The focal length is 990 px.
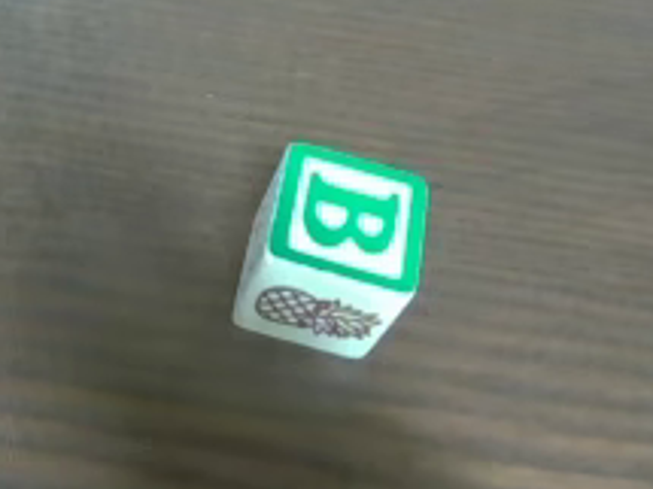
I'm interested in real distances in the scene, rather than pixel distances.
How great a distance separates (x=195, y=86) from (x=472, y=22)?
0.08 m

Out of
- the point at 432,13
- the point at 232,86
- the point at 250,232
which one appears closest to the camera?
the point at 250,232

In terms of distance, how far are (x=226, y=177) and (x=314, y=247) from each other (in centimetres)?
4.8

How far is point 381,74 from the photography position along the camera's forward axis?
0.872ft

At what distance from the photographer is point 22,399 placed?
0.19m

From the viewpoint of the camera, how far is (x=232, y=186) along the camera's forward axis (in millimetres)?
233

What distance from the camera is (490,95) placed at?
0.27 m

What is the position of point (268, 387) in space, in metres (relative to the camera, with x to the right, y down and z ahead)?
(-0.013, 0.030, 0.210)

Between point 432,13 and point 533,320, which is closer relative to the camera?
point 533,320

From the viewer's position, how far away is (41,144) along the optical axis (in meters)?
0.22

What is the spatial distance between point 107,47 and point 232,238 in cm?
6.2

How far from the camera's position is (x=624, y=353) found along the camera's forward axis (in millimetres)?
242

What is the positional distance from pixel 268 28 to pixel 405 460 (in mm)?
118

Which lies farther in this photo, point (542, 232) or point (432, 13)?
point (432, 13)

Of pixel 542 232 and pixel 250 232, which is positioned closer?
pixel 250 232

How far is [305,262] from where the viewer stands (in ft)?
0.63

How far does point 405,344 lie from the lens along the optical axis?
8.87 inches

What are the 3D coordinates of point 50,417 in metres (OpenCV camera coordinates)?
(-0.055, 0.035, 0.191)

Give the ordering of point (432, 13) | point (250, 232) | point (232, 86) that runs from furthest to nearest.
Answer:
point (432, 13)
point (232, 86)
point (250, 232)

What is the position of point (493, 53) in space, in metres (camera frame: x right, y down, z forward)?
(0.043, -0.052, 0.281)

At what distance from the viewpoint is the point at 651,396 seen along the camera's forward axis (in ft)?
0.78

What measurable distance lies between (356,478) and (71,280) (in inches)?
2.83

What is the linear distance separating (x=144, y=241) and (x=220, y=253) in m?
0.02
